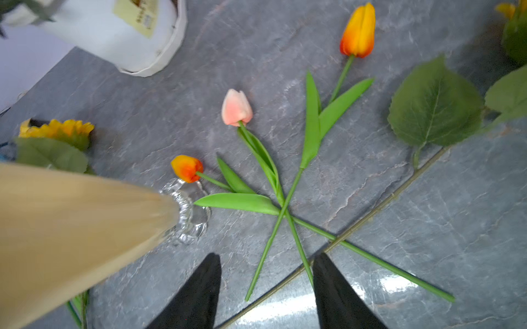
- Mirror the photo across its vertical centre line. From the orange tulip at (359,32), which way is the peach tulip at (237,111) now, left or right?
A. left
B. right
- B
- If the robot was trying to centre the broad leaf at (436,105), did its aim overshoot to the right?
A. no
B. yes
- A
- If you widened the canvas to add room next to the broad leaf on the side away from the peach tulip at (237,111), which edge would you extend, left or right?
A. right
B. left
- A
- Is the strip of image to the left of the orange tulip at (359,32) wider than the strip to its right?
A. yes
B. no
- A
